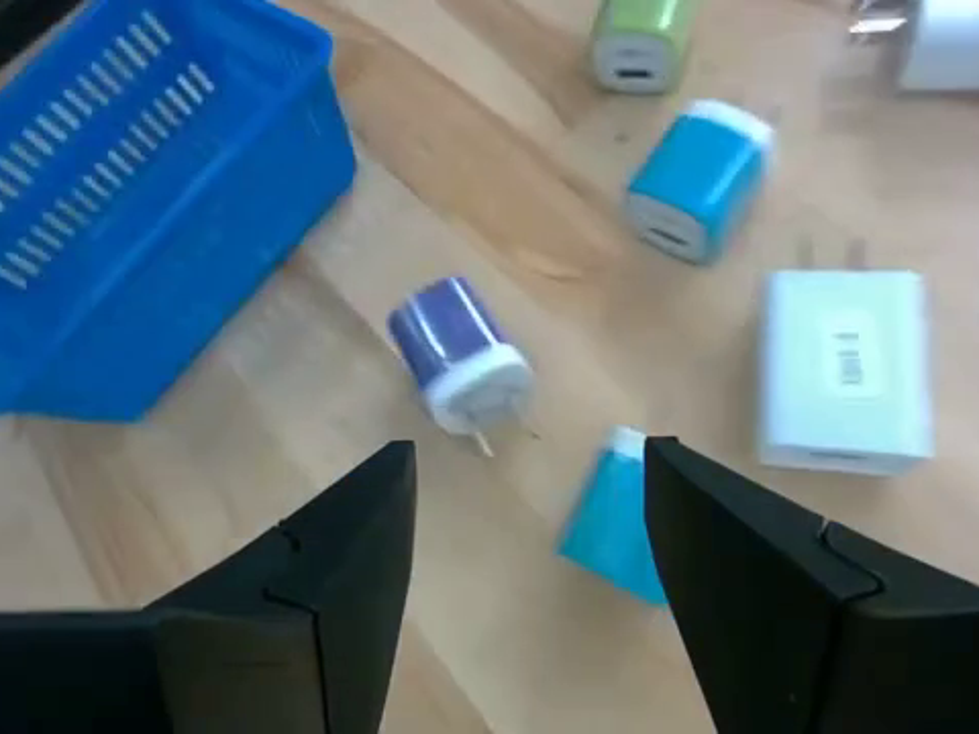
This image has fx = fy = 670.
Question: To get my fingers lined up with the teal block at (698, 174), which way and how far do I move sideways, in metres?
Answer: right 0.049

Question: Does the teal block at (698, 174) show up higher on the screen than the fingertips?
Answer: yes

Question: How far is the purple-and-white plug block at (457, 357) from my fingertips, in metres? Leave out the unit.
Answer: 0.074

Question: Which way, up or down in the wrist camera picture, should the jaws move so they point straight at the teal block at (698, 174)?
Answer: up

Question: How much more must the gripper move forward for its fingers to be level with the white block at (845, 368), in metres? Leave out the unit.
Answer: 0.051

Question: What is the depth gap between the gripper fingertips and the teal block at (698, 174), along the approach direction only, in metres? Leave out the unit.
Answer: 0.092

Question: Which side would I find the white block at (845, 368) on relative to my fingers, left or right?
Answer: right

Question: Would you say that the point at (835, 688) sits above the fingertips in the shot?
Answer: no

